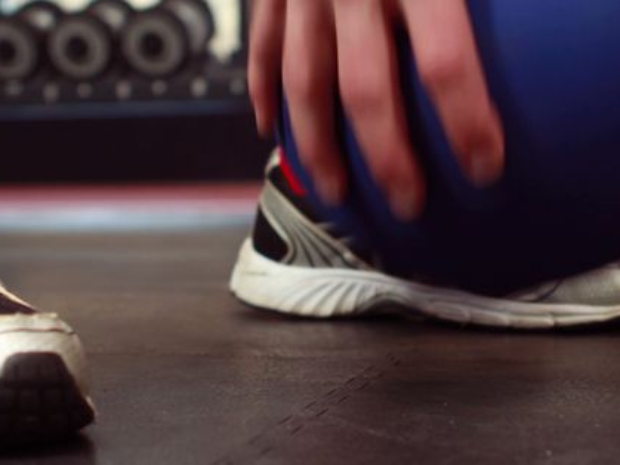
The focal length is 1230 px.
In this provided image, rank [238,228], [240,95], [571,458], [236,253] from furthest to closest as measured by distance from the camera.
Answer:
[240,95] > [238,228] > [236,253] > [571,458]

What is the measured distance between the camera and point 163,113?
5.70 metres

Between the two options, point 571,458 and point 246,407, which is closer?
point 571,458

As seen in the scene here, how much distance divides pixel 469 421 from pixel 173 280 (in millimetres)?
970

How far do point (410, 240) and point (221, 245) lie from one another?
68.0 inches

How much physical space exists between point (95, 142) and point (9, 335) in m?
5.37

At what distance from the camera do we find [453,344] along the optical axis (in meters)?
0.97

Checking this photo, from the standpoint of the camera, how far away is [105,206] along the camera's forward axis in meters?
4.60

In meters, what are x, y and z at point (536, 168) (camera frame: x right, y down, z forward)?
(0.11, -0.03, 0.57)

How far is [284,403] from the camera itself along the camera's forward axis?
0.72m

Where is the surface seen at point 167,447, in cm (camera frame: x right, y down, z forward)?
(-7, 11, 62)

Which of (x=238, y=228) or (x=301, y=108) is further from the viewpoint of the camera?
(x=238, y=228)

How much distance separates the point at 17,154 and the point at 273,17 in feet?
18.7

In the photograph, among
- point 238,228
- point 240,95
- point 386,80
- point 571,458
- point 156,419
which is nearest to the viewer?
point 386,80

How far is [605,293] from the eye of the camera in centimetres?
100

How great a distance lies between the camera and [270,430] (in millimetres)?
651

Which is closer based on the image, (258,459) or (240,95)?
(258,459)

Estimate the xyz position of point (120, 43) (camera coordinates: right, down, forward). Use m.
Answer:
(-0.55, -0.55, 3.63)

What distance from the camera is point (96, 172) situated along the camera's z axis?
5.92 m

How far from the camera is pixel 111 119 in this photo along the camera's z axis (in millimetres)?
5820

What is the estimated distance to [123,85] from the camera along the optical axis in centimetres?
356

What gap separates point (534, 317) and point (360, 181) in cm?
47

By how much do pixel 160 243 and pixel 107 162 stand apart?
3.57m
